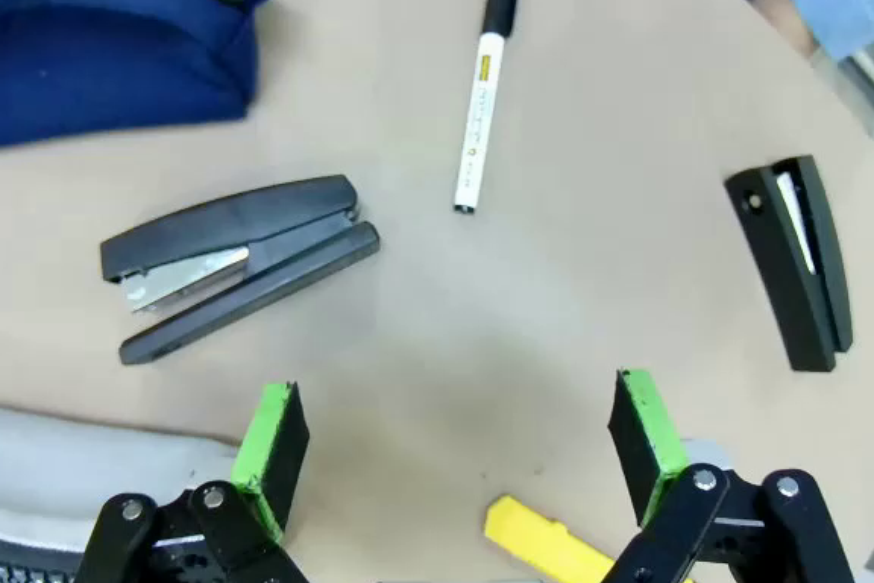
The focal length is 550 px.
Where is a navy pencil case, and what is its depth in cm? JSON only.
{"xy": [93, 43], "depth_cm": 18.6}
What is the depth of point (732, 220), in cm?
27.3
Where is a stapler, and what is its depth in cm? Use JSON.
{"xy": [235, 261], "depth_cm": 22.1}
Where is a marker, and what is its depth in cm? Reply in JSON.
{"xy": [484, 87], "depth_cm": 25.5}
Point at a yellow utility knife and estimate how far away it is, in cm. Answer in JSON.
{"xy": [545, 539], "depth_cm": 23.8}
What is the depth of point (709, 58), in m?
0.281
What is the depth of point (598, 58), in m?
0.271
